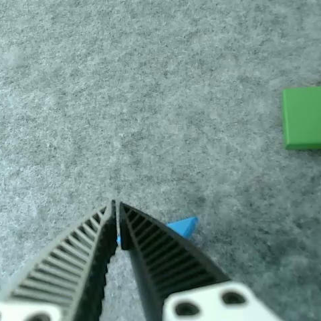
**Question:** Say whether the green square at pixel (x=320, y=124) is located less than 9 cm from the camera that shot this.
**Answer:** No

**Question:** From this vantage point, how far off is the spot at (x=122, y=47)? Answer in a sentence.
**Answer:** The distance between the lens and the spot at (x=122, y=47) is 22.6 cm.

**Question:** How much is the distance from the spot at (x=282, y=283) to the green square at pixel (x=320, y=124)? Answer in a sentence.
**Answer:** The direct distance between the spot at (x=282, y=283) and the green square at pixel (x=320, y=124) works out to 8.4 cm.

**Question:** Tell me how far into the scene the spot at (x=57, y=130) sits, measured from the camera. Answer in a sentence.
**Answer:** The distance from the camera to the spot at (x=57, y=130) is 21.7 cm.

